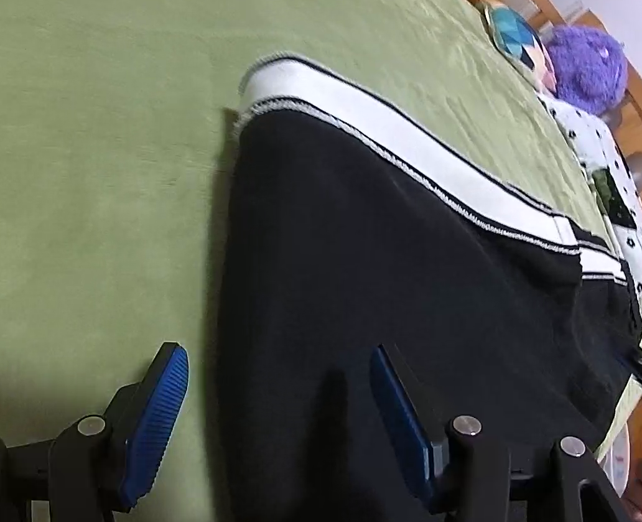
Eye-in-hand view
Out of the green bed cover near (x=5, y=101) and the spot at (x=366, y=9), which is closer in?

the green bed cover near (x=5, y=101)

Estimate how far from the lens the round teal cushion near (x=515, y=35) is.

about 35.1 inches

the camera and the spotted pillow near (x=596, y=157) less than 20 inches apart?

no

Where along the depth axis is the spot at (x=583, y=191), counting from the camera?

about 30.2 inches

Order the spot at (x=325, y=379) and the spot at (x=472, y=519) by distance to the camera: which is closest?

the spot at (x=472, y=519)

